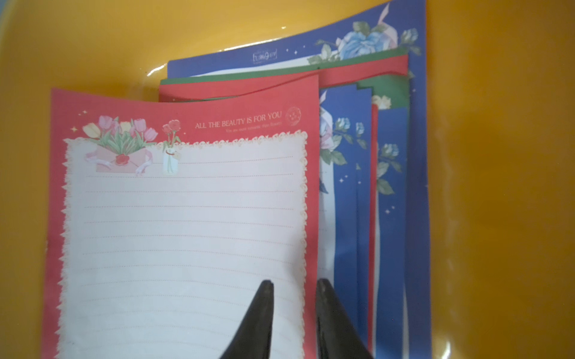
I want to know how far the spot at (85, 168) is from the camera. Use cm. approx. 11.5 centimetres
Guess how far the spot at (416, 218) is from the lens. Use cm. approx. 9.1 centimetres
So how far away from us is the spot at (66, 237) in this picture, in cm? approx. 11.4 centimetres
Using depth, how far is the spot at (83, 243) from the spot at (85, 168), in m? approx. 0.040 metres
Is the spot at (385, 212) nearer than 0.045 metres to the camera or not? no
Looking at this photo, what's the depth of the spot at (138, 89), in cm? approx. 14.0 centimetres
